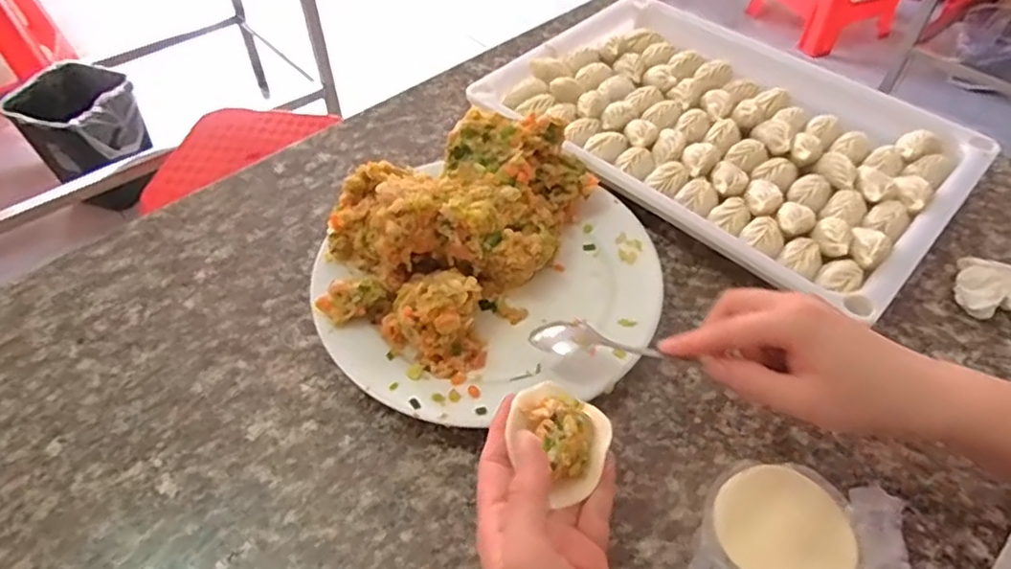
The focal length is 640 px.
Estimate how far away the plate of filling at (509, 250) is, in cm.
44.9
